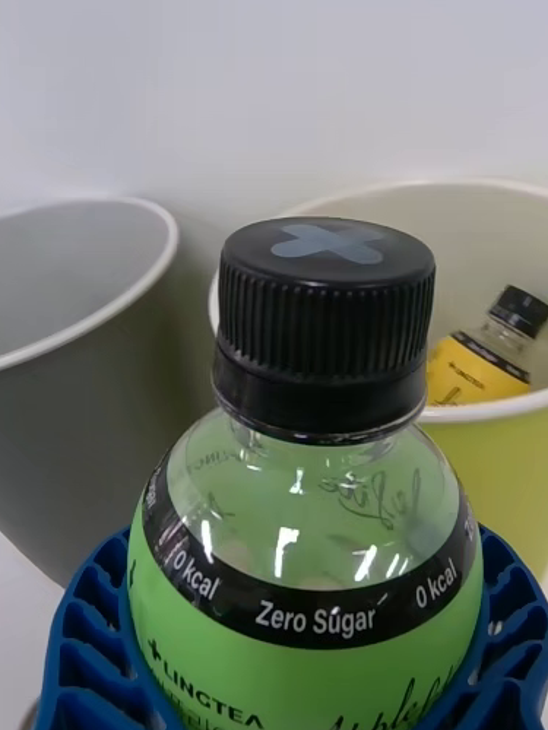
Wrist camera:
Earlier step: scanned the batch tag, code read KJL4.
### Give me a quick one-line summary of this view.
A blue gripper is holding a green-labelled bottle with a black cap, with a gray bin and a yellow-green bin behind it, the latter holding a yellow-labelled bottle.

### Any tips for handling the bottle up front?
Grip it firmly around the body without squeezing too hard, since it looks like plastic that could dent.

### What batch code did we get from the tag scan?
The batch code was KJL4.

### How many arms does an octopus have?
An octopus has eight arms.

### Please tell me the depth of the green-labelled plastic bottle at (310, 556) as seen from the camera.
approx. 9.3 centimeters

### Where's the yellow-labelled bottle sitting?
It's in the yellow-green bin on the right.

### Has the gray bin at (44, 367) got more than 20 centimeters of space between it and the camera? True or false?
true

